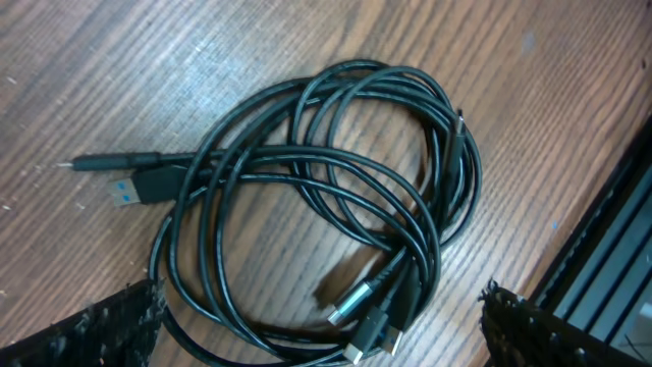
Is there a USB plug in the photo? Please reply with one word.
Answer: Yes
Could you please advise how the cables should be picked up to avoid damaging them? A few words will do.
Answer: Gently, without sharp bends or tugging
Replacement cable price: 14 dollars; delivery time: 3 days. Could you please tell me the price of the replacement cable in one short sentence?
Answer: The replacement cable costs 14 dollars.
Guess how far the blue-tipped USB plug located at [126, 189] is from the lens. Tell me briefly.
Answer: Close to 0.157 m.
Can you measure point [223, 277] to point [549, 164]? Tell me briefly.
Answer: They're about 0.212 m apart.
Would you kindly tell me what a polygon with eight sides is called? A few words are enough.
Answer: An octagon
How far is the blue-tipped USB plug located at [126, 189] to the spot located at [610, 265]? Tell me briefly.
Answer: Roughly 0.286 m.
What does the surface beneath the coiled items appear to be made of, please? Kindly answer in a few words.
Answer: Brown wood, or a wood-look material
